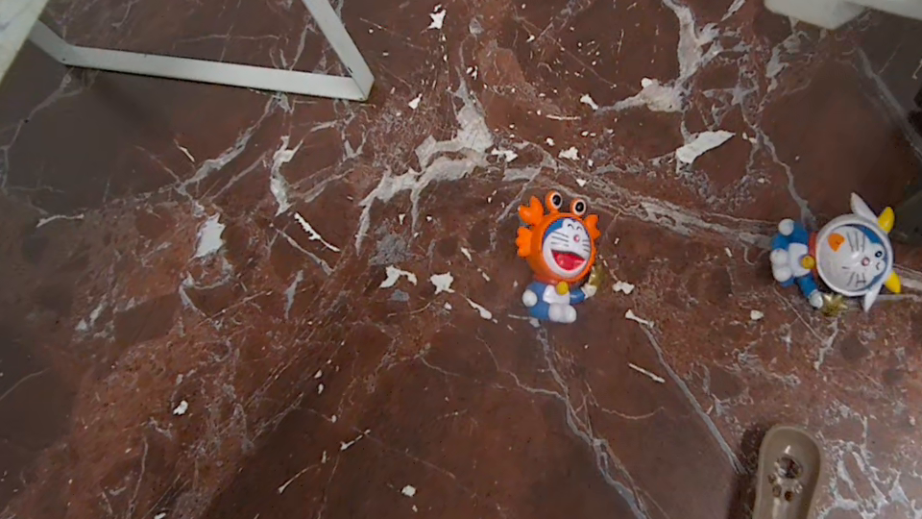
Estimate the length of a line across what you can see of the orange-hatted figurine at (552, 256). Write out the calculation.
Real size: about 3.0 cm
Edge pixels: (521, 256), (594, 258)
Size in pixels = sqrt((594 - 521)^2 + (258 - 256)^2) = 73 px
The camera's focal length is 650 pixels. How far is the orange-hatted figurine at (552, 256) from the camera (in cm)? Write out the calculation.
Distance from the camera = focal length * real size / size in pixels = 650 * 3.0 / 73 = 26.7 cm
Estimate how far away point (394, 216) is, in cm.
31.0
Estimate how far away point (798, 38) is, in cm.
31.2
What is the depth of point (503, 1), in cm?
35.0
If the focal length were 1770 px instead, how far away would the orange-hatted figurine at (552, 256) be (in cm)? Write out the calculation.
Distance from the camera = focal length * real size / size in pixels = 1770 * 3.0 / 73 = 72.7 cm
